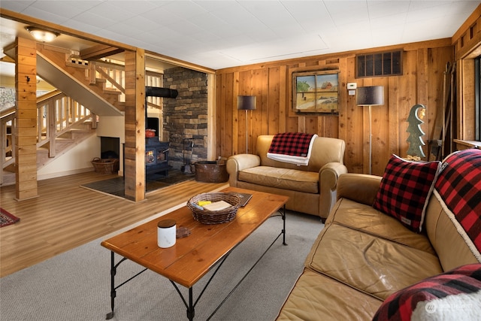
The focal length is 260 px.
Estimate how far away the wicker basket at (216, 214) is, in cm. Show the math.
Endpoints: (186, 204), (240, 202)
Actual span ≈ 36.1 cm
Span in pixels = √((240 - 186)² + (204 - 202)²) = 54 px
Depth = focal length · actual span / span in pixels = 260 · 36.1 / 54 = 173.8 cm
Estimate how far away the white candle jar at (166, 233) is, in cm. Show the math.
Endpoints: (166, 219), (166, 248)
Actual span ≈ 16.0 cm
Span in pixels = 248 - 219 = 29 px
Depth = focal length · actual span / span in pixels = 260 · 16.0 / 29 = 143.4 cm
